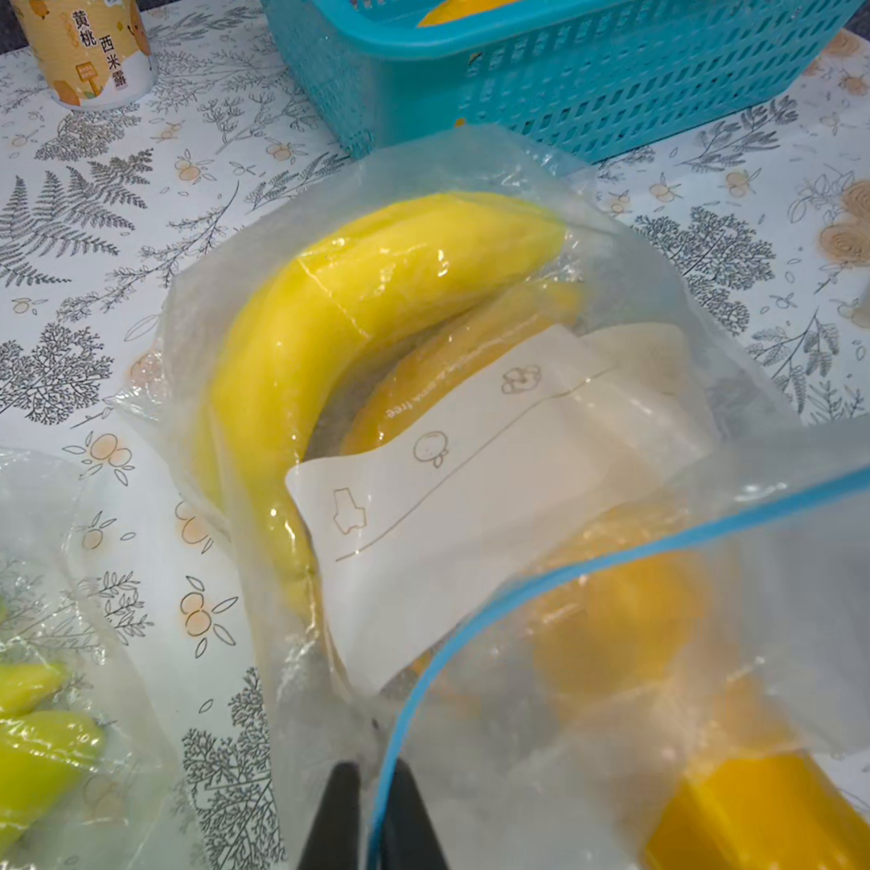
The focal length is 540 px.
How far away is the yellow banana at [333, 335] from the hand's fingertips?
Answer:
0.119 m
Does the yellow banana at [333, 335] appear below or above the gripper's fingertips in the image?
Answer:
above
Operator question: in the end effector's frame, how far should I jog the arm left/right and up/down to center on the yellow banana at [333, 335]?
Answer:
0.009 m left; 0.049 m up
